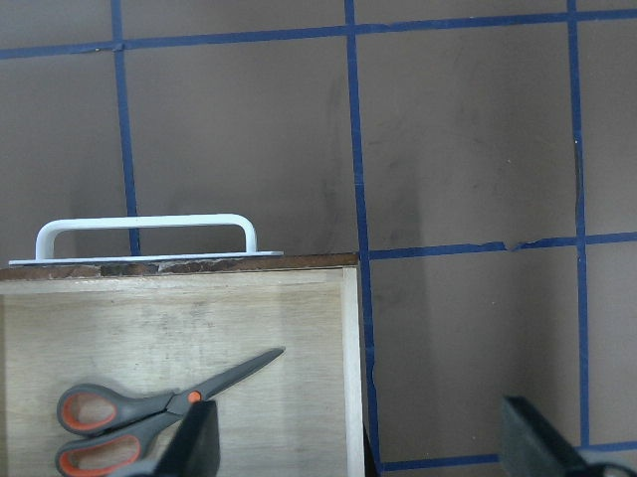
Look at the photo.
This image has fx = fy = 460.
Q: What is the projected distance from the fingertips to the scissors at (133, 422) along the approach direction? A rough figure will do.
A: 21cm
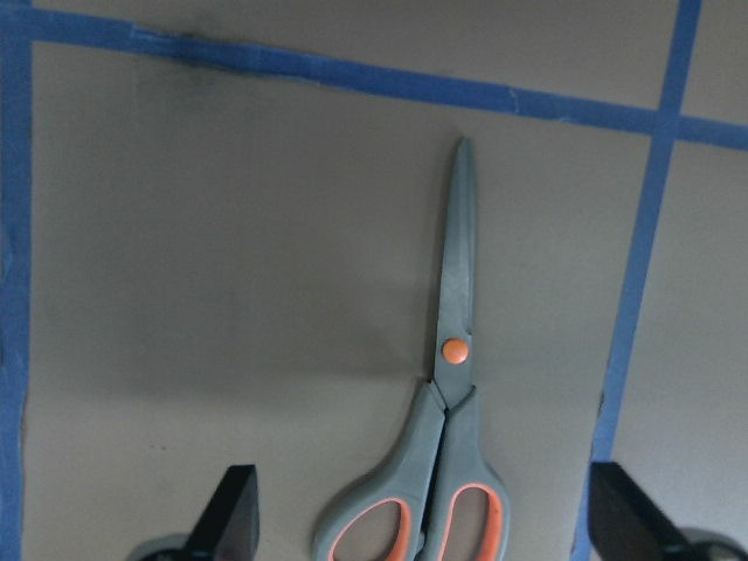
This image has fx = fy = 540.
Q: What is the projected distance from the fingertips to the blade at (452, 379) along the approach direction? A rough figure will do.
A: 6cm
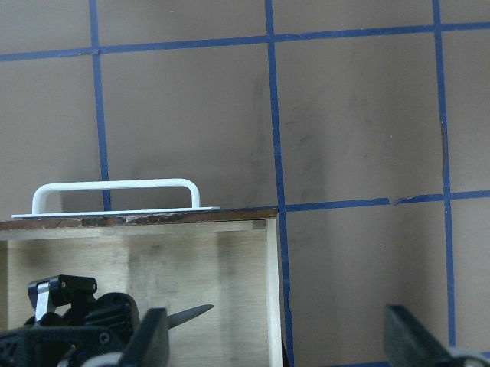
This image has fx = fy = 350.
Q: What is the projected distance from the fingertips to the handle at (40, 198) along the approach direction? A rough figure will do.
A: 20cm
